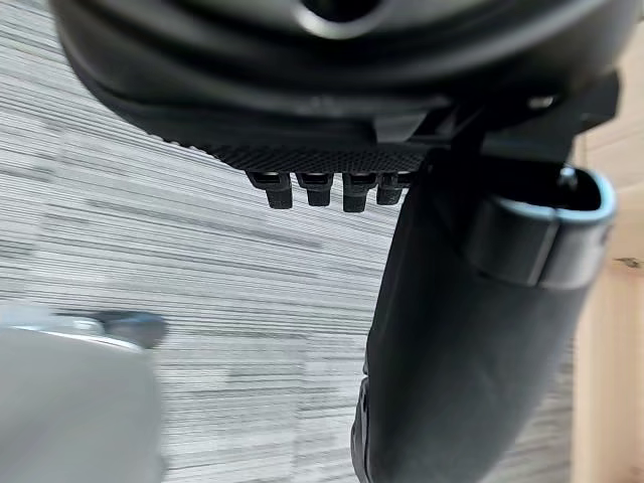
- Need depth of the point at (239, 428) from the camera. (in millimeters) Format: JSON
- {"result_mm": 574}
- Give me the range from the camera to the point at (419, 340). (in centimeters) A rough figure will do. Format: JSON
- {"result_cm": 5}
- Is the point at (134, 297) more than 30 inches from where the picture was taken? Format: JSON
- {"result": false}
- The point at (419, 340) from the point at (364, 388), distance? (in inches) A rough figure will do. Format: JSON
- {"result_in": 1}
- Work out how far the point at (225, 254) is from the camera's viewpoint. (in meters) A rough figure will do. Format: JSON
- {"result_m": 0.58}
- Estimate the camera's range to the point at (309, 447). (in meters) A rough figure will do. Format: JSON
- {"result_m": 0.63}
